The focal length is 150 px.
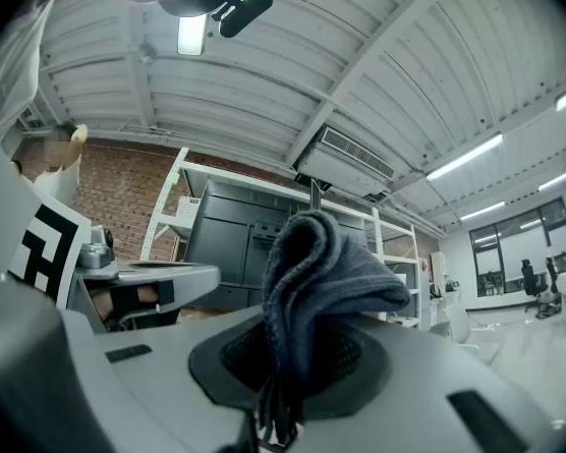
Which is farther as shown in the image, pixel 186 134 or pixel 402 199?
pixel 402 199

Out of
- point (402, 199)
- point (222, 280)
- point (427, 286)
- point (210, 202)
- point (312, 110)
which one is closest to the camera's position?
point (222, 280)

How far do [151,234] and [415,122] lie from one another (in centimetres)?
272.1

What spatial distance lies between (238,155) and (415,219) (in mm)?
3650

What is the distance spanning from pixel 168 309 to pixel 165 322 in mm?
41

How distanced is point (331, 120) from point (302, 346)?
205.6 centimetres

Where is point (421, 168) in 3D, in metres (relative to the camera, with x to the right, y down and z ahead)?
(2.163, -0.936, 1.814)

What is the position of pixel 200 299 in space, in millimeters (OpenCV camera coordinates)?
(-380, 329, 614)

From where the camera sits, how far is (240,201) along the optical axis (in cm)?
88.8

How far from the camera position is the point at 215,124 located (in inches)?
68.69

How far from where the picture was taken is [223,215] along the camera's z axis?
820 millimetres

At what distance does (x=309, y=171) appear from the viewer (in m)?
2.004

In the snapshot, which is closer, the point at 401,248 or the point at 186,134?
the point at 186,134

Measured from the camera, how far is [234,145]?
6.427 feet

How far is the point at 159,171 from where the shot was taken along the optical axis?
1.554m

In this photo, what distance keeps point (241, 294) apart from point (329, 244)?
711 millimetres

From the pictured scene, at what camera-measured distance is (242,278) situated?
28.72 inches

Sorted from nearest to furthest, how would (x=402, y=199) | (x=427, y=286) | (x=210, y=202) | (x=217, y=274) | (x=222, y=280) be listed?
(x=217, y=274), (x=222, y=280), (x=210, y=202), (x=427, y=286), (x=402, y=199)

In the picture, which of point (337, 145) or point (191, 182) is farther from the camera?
point (337, 145)

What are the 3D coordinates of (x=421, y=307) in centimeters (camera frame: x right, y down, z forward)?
(201.8, 118.4, 158.2)

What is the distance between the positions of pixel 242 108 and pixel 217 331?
2.101 m

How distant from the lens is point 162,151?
1.644 meters

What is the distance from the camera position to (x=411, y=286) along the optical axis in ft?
5.659
